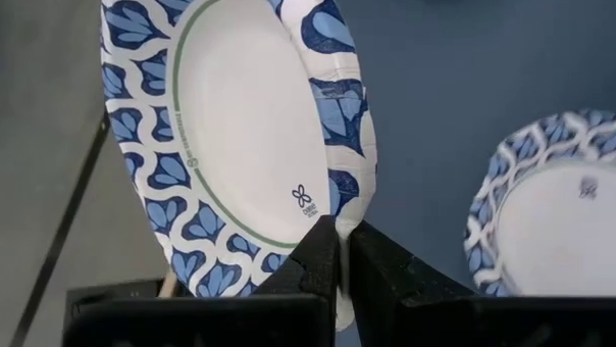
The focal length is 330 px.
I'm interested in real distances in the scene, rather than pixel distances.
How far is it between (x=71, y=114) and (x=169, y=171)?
81.25 inches

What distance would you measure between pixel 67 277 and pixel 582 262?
193.6cm

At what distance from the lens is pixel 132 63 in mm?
169

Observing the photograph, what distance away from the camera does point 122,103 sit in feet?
0.562

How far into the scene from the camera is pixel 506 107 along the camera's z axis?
30.9 centimetres

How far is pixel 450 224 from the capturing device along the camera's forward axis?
0.296 m

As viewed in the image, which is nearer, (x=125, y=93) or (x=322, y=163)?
(x=322, y=163)

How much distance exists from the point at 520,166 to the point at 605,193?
7.0cm

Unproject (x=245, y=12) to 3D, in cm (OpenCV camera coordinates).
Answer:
(-2.8, -7.3, 14.9)

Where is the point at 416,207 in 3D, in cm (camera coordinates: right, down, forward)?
(10.2, 3.2, 30.9)

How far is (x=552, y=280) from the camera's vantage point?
260 mm

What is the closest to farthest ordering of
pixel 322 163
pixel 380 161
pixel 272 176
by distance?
pixel 322 163, pixel 272 176, pixel 380 161

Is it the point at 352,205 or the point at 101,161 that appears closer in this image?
the point at 352,205

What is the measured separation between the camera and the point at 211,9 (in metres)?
0.156

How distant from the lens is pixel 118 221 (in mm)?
1558

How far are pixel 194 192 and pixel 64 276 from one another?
6.023ft

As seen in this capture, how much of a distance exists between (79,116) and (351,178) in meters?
2.140

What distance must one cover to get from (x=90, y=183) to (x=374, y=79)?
1.779 metres

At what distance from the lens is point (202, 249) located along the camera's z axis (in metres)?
0.178

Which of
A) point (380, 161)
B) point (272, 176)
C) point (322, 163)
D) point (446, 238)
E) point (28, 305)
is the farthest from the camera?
point (28, 305)

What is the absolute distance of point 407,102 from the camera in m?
0.342

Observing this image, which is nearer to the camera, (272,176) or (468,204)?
(272,176)

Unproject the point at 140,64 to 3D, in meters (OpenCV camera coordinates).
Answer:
(-0.087, -0.056, 0.170)
